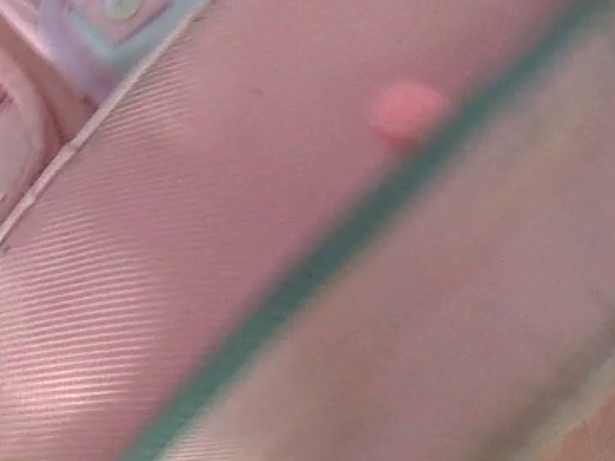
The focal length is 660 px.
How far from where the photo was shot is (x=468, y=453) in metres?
0.186

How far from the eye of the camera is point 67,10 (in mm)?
241

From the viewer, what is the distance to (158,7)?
0.244m

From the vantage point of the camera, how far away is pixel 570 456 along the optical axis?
21.4 cm

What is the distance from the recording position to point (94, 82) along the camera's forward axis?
0.768 feet

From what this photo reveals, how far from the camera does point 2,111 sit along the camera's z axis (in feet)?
0.762

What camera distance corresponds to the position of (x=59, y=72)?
0.778 feet
